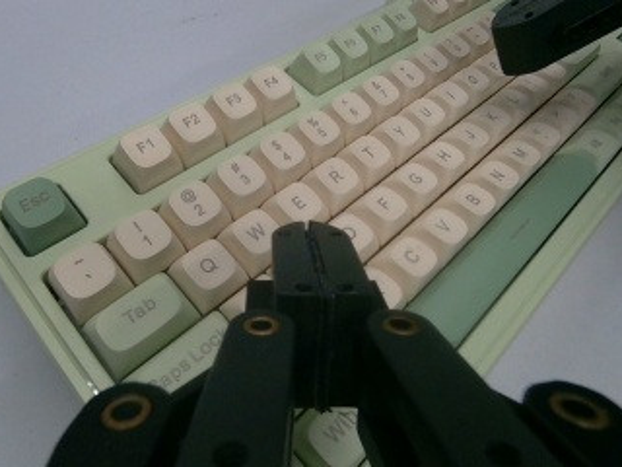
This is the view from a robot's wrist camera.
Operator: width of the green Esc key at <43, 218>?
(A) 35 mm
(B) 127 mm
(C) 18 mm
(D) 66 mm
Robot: C
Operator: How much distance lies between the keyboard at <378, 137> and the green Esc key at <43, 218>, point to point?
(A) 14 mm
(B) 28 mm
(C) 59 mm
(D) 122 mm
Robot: D
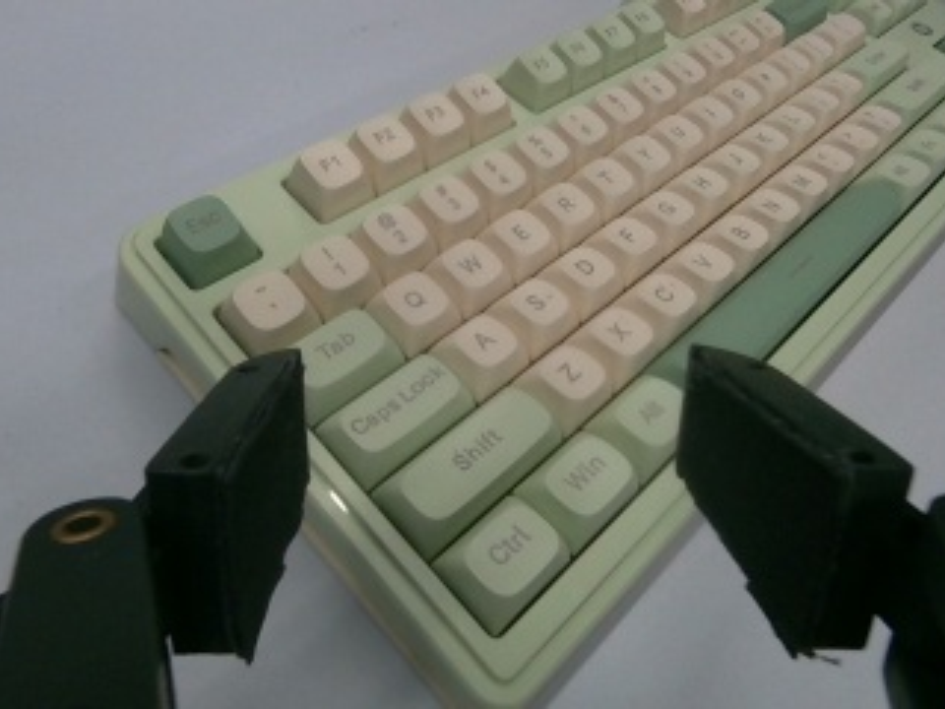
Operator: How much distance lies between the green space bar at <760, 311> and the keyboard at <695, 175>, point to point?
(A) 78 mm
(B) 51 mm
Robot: B
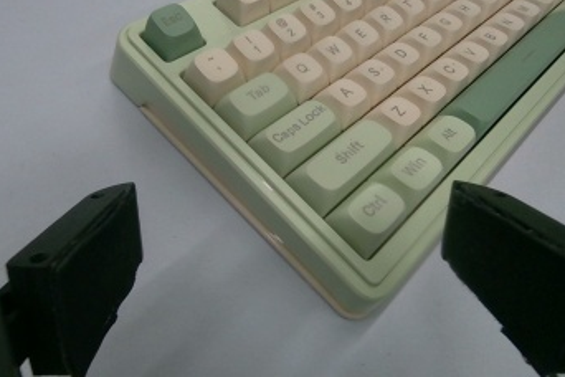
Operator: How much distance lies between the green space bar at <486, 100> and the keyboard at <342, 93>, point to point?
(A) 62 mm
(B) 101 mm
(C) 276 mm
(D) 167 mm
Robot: A
